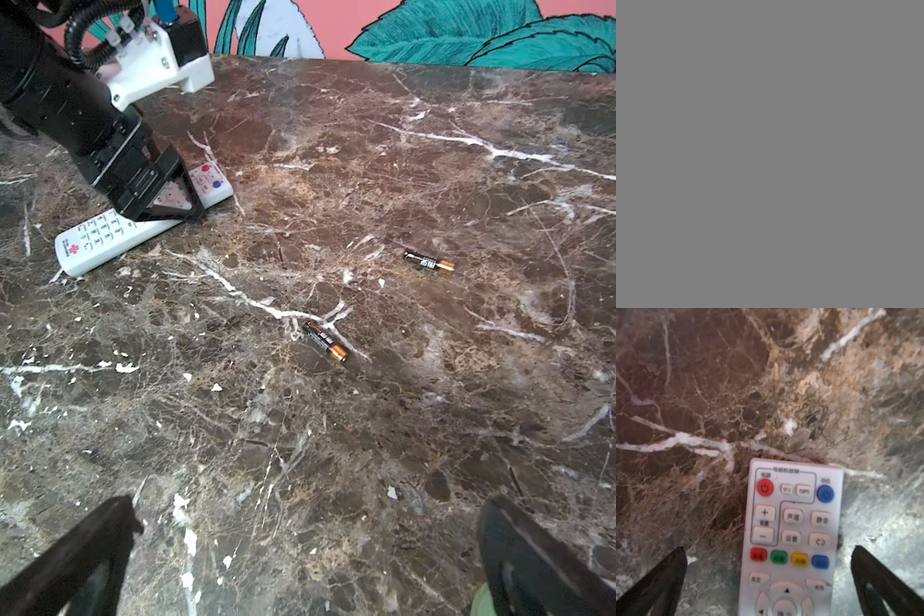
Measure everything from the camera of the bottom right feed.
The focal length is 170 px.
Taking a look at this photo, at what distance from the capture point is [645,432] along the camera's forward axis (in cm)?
10.5

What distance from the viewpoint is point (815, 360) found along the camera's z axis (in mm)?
99

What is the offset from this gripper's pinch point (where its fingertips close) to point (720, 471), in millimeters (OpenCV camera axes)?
(-28, -43, 11)

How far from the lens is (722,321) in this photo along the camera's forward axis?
0.323ft

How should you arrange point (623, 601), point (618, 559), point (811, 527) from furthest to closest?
point (618, 559), point (811, 527), point (623, 601)

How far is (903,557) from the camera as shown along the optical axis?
107 mm

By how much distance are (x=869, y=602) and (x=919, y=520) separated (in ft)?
0.179

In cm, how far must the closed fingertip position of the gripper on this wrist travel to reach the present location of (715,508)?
4.0

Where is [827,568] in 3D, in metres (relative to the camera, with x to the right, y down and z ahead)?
(0.029, 0.051, 0.091)

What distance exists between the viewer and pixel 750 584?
0.092m

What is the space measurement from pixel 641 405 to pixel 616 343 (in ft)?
0.124

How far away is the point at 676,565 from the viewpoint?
0.285 feet

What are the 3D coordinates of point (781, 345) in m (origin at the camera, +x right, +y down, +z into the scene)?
(0.007, -0.063, 0.099)

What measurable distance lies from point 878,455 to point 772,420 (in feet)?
0.214

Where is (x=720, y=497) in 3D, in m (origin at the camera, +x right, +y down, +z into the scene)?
(-0.031, 0.021, 0.108)

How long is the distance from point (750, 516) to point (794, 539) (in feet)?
0.083

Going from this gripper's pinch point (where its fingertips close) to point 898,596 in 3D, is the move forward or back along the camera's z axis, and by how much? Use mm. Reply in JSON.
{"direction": "back", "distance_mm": 29}

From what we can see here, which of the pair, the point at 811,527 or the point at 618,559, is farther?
the point at 618,559

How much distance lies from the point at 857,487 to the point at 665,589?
111 millimetres

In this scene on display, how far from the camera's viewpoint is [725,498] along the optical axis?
0.353 ft

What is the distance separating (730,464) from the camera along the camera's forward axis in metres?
0.106

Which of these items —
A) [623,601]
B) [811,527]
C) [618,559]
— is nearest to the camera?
[623,601]

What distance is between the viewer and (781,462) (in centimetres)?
9.1

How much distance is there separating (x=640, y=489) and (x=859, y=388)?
0.145 metres

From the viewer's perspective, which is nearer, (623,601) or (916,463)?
(623,601)

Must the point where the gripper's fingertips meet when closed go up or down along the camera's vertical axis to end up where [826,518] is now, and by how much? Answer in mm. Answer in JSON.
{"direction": "up", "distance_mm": 21}
